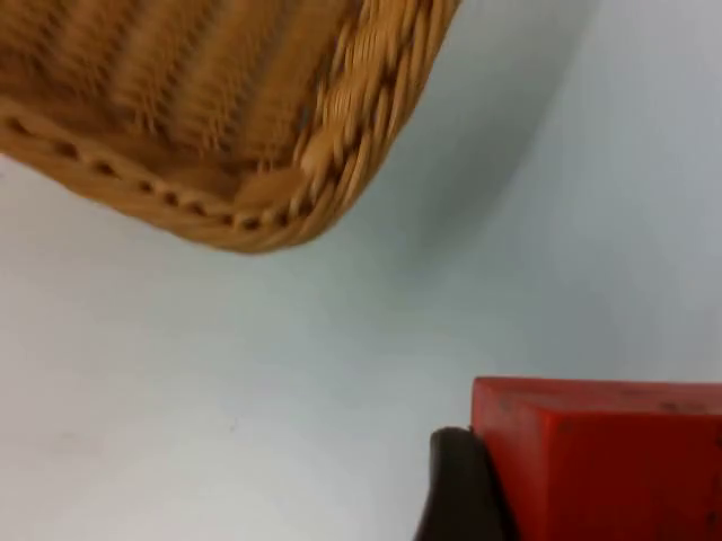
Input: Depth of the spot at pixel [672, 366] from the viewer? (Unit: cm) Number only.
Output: 25.6
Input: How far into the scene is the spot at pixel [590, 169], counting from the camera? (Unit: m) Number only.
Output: 0.262
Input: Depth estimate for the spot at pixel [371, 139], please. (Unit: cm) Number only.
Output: 19.2
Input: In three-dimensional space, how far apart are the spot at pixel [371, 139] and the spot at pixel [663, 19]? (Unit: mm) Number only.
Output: 153
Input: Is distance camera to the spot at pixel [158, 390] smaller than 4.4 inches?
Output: No.
